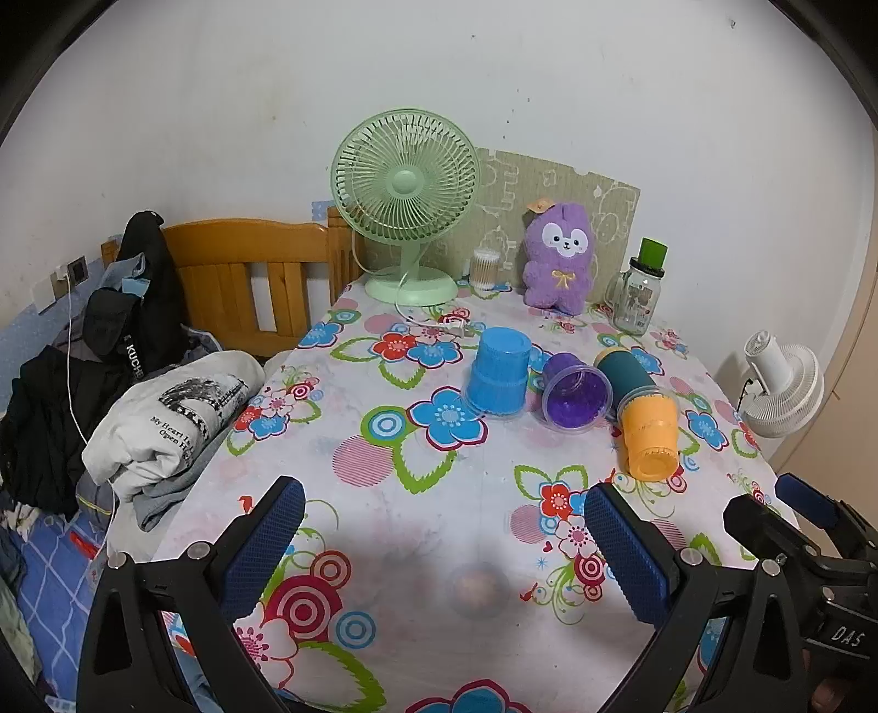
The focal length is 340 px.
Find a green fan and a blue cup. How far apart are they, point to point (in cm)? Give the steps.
Green fan: pixel (404, 179), depth ≈ 40.3 cm
Blue cup: pixel (498, 377), depth ≈ 33.4 cm
Gap in the image plane ≈ 29.5 cm
Depth gap = 40.3 - 33.4 = 6.9 cm
Straight-line distance = √(gap in the image plane² + depth gap²) = √(29.5² + 6.9²) = 30.3 cm
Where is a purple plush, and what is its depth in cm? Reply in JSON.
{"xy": [559, 238], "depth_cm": 56.4}
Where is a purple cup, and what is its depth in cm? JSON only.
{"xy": [577, 394], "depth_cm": 38.3}
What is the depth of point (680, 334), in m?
0.713
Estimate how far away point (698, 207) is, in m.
0.523
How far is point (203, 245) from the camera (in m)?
0.643
